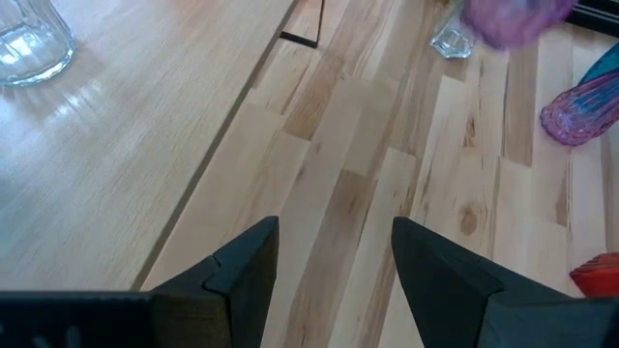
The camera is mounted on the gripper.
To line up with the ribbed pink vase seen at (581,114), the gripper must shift right.
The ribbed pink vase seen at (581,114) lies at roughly 15 inches from the camera.
